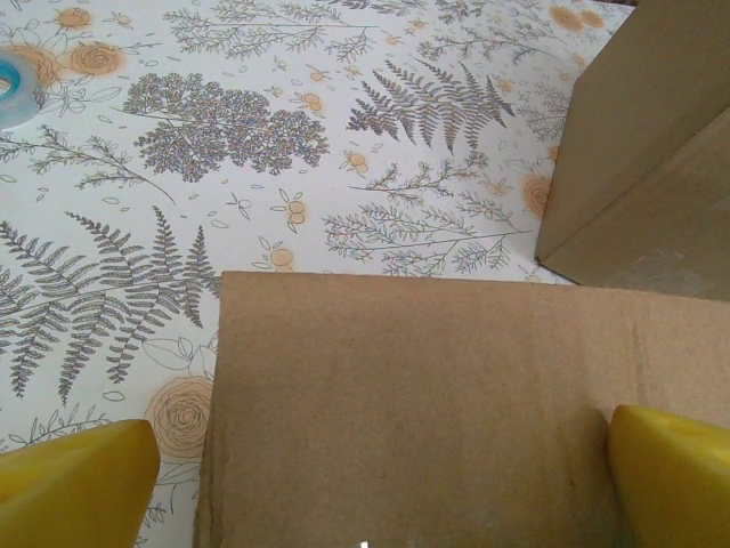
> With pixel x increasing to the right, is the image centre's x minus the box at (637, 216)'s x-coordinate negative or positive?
negative
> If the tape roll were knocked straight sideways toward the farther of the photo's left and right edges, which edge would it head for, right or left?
right
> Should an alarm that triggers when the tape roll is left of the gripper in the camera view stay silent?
no
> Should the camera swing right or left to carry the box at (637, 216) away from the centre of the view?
left
